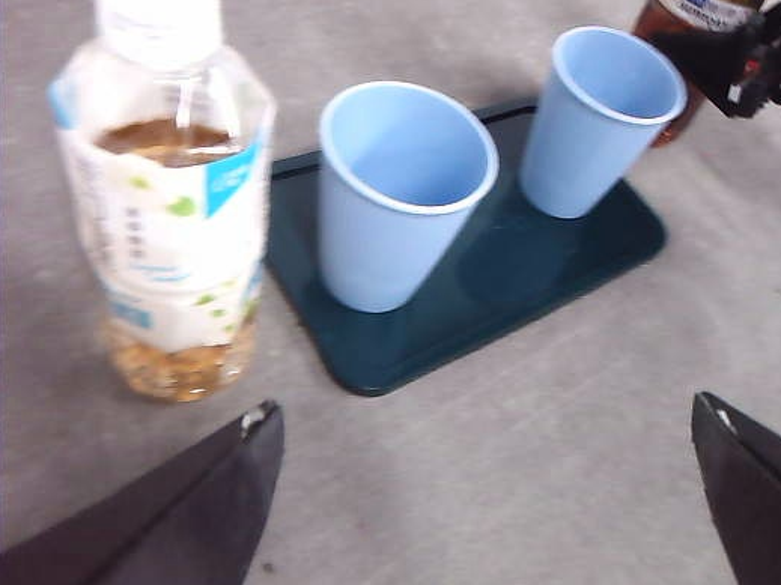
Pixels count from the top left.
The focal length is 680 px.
> What is the vertical displacement of the bottle at <163, 113> from the gripper axis in the gripper's frame, in inches?
Up 1.5 in.
> Relative to the hand, does the bottle at <163, 113> fall on the left or right?
Left.
> I need the approach-axis distance from the fingertips to the bottle at <163, 113>. Answer in inches.
3.9 in.
